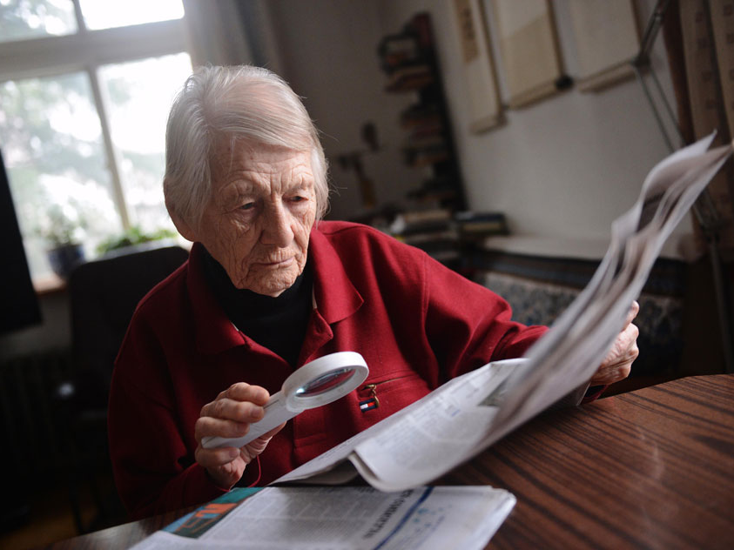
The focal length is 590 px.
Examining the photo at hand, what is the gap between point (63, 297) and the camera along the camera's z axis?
143 inches

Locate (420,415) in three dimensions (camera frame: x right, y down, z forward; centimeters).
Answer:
(6, 16, 68)

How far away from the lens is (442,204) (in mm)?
3504

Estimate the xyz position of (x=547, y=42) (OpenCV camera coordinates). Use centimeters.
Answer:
(64, -83, 209)

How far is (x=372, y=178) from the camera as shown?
13.4ft

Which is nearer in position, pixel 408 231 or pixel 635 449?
pixel 635 449

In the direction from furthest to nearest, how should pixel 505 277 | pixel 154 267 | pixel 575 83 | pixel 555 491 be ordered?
pixel 505 277 > pixel 575 83 > pixel 154 267 > pixel 555 491

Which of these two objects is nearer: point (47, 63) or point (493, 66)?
point (493, 66)

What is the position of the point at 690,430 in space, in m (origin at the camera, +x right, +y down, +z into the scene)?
(0.35, 0.17, 0.63)

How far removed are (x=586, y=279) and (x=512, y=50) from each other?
105cm

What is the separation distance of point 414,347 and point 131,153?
337cm

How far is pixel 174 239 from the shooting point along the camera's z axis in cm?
378

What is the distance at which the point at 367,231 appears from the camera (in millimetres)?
1174

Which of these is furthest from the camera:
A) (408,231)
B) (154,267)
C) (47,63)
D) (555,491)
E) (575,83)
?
(47,63)

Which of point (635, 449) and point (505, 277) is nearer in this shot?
point (635, 449)

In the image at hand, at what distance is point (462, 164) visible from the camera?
11.1 feet

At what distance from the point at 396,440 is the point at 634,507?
24 centimetres

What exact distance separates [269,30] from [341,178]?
104cm

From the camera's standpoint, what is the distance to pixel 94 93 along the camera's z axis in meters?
3.80

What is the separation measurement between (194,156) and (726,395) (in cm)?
82

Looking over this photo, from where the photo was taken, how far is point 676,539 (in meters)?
0.47

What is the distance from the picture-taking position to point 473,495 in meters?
0.58

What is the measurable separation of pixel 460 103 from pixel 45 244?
2725 millimetres
